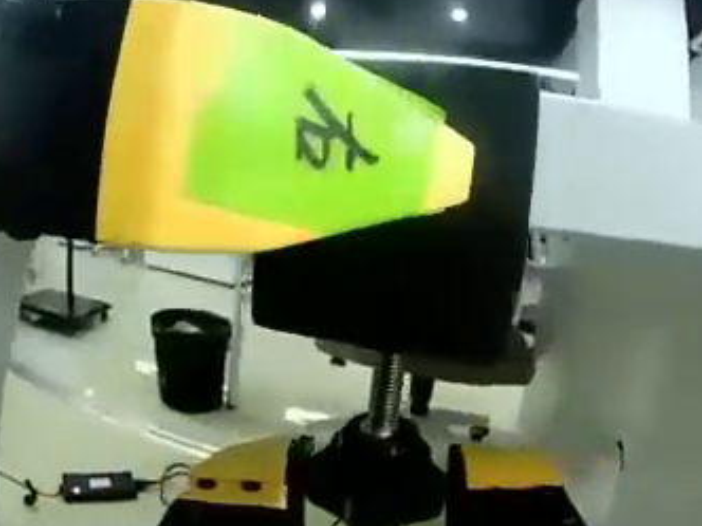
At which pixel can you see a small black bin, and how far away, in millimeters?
[191, 358], 1309 millimeters

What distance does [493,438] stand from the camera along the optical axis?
133.6cm

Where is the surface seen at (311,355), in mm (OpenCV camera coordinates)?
(-178, 421, 1983)

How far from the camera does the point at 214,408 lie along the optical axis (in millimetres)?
1387

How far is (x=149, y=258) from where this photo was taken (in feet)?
11.12

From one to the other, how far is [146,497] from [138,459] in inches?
6.69

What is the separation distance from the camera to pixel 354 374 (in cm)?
182.8

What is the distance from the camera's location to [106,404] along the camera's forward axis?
4.107 feet

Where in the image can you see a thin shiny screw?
(385, 398)

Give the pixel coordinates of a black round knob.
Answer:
(371, 503)

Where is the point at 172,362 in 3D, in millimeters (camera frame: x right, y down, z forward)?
(-564, 320, 1310)

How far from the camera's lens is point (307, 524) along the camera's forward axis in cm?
89.5

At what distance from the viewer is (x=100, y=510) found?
784 millimetres

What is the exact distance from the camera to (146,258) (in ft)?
11.14

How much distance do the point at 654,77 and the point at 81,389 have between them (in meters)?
3.69

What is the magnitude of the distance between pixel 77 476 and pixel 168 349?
20.99 inches

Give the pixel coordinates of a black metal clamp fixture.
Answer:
(392, 284)

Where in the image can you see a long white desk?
[698, 193]
